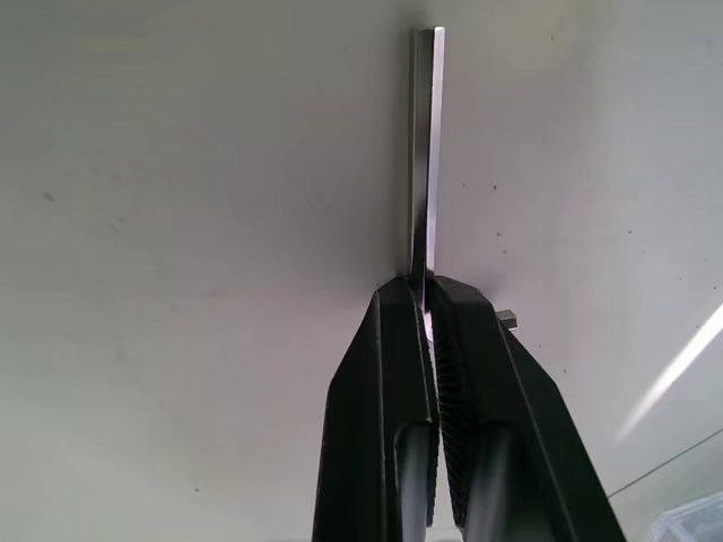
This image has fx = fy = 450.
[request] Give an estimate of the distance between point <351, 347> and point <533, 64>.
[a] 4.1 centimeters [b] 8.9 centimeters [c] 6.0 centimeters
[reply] [c]
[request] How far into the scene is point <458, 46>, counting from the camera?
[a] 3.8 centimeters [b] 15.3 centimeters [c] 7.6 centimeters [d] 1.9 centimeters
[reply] [c]
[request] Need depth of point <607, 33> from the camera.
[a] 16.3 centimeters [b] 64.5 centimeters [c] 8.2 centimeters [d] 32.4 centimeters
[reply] [c]
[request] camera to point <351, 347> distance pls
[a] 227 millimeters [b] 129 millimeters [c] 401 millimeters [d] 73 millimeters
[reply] [d]
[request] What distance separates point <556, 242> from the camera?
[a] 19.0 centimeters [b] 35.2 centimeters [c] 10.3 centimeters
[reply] [c]
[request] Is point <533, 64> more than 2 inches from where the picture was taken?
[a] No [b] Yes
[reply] [b]
